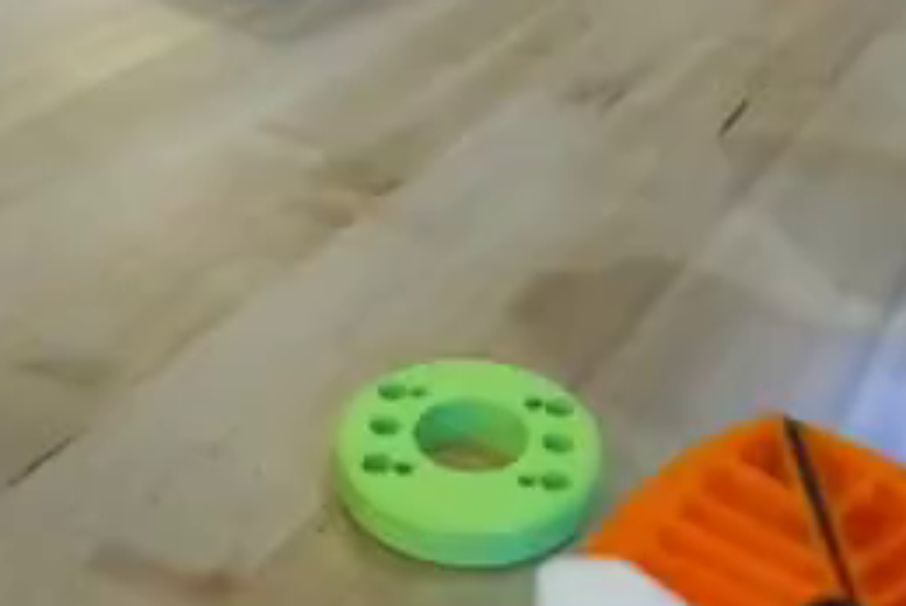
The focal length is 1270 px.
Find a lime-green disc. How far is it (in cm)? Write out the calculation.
Location: (470, 457)
Edge pixels: (337, 464), (599, 464)
Span in the image = 599 − 337 = 262 px
Real span ≈ 8.4 cm
Distance = focal length × real span / span in the image = 1270 × 8.4 / 262 = 40.7 cm
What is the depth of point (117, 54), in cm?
68.0
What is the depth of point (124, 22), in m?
0.713
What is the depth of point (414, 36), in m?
0.722
